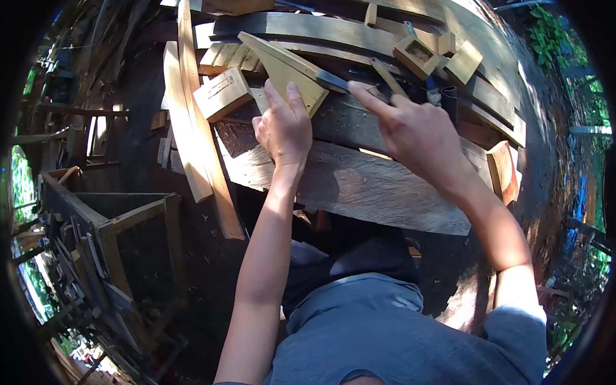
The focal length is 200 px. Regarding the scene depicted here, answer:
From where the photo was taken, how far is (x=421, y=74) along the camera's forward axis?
0.954ft

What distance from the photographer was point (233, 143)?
1.168ft

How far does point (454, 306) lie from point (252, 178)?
1.818 meters

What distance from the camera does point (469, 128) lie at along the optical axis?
360 mm

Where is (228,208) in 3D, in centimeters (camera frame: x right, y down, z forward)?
(-14.5, 2.9, 34.8)

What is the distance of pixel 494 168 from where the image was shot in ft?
0.972

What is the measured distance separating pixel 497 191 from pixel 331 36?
0.490 m

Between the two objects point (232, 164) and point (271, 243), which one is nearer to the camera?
point (271, 243)

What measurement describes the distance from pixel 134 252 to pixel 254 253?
181.7 centimetres

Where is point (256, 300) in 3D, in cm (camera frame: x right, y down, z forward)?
(-6.8, 14.3, 23.4)

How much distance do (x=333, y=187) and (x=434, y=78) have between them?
0.311m

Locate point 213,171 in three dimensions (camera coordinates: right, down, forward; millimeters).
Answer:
(-170, -37, 333)

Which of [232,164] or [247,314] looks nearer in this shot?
[247,314]

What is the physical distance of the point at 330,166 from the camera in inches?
13.80

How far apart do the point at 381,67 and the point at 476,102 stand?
0.244 meters

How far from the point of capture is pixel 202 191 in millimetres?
320

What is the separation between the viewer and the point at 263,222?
10.72 inches

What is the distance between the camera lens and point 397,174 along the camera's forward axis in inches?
13.60

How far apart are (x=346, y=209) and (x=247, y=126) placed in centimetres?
23.7

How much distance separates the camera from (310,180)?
1.176 ft

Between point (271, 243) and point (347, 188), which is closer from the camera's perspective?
point (271, 243)
